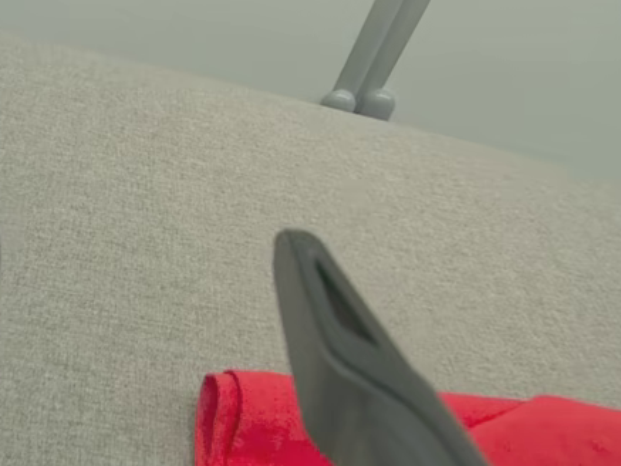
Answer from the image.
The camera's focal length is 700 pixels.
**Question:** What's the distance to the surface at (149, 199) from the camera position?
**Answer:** The camera is 0.32 m from the surface at (149, 199).

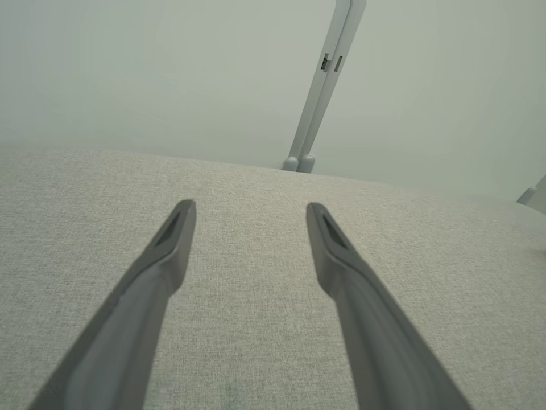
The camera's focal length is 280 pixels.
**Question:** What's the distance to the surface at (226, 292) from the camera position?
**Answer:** The camera is 0.22 m from the surface at (226, 292).

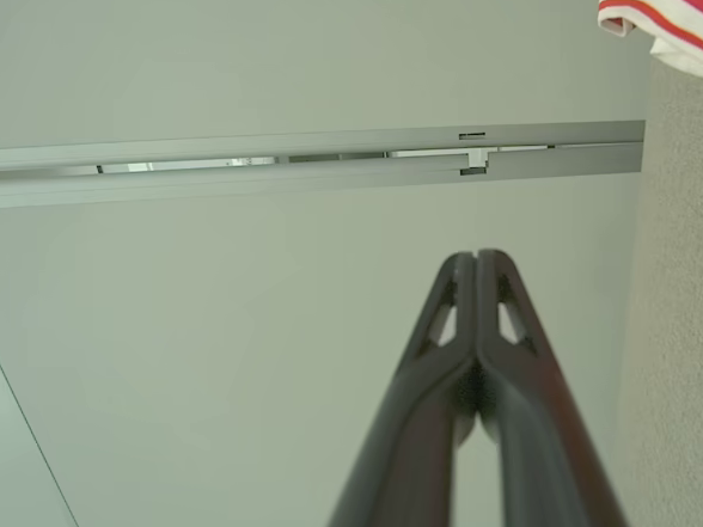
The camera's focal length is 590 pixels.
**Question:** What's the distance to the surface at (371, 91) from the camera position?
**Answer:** The camera is 0.44 m from the surface at (371, 91).

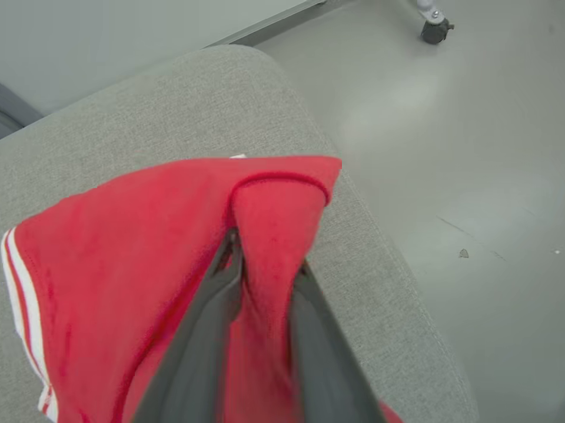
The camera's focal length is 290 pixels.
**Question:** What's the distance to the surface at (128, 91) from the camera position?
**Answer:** The camera is 0.25 m from the surface at (128, 91).

